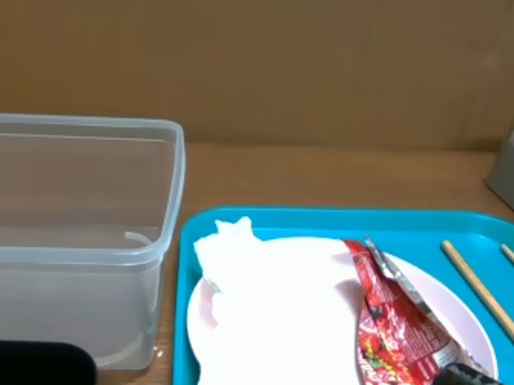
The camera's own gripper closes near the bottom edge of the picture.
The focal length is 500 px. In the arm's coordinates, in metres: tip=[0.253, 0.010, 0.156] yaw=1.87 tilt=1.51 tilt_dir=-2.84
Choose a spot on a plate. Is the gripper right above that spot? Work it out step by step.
Plate: at (333, 344)
Going straight down, the gripper lands: below the picture
Error right in the picture ≈ 0.095 m
Error up in the picture ≈ 0.169 m
Picture right, in the arm's axes = (cos(yaw), sin(yaw)) = (cos(1.87), sin(1.87)) = (-0.295, 0.956)
Picture up, in the arm's axes = (-sin(yaw), cos(yaw)) = (-0.956, -0.295)
Move = error right × picture right + error up × picture up = 0.095 × (-0.295, 0.956) + 0.169 × (-0.956, -0.295) = (-0.190, 0.041) m
Goal = tip + move = (0.253, 0.010) + (-0.190, 0.041) = (0.063, 0.051) m
Distance to move = √((-0.190)² + 0.041²) = 0.194 m
Lined up (within 0.02 m)? 0.194 ≥ 0.02, so no
